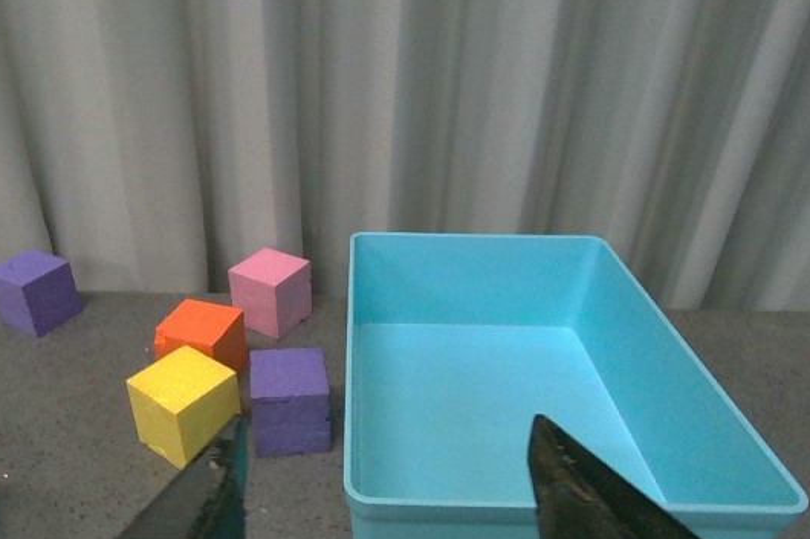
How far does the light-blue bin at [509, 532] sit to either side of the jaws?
87 millimeters to the right.
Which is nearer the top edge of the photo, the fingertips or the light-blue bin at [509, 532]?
The fingertips.
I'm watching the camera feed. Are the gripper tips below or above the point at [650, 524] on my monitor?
Above.
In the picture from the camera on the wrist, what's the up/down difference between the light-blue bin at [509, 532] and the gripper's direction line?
197 millimeters down.
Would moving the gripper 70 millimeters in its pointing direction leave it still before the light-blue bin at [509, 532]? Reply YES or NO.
YES.
